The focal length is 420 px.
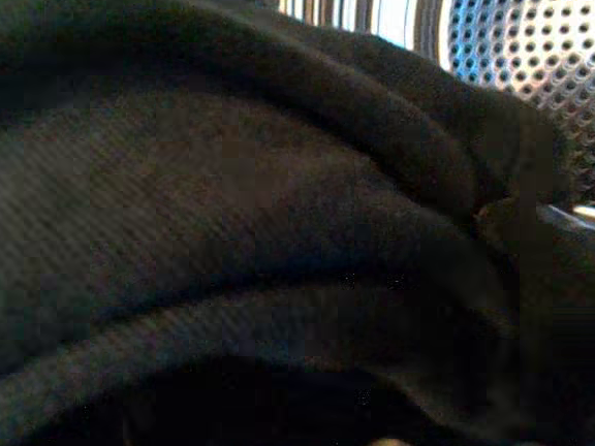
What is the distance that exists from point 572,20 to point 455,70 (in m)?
0.093

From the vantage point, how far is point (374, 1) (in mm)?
365

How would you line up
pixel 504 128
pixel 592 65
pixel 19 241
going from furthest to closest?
1. pixel 592 65
2. pixel 504 128
3. pixel 19 241

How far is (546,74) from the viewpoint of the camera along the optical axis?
1.182 feet

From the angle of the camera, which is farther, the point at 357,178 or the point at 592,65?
the point at 592,65

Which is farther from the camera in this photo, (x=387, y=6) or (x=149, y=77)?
(x=387, y=6)

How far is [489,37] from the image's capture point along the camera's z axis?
1.208 feet

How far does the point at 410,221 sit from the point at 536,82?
0.381 metres

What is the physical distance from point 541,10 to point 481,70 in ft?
0.199

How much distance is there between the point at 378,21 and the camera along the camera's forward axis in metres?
0.372

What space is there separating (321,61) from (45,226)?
4.0 cm

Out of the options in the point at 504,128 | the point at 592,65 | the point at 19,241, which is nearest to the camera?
the point at 19,241

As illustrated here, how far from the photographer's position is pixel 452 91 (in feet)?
0.264

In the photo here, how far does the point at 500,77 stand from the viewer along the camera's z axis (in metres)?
0.377

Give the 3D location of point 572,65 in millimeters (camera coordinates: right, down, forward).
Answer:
(229, -131, 351)

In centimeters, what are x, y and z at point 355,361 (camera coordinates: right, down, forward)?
(0.8, 1.9, 5.8)

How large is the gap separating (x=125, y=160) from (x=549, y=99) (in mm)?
406

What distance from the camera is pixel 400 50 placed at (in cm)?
7.7

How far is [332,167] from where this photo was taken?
0.182 feet

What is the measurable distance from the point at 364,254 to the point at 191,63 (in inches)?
1.33

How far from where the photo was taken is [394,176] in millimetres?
66

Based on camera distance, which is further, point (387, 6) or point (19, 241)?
point (387, 6)

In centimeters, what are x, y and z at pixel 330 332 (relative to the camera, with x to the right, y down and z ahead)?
(0.4, 1.4, 5.5)
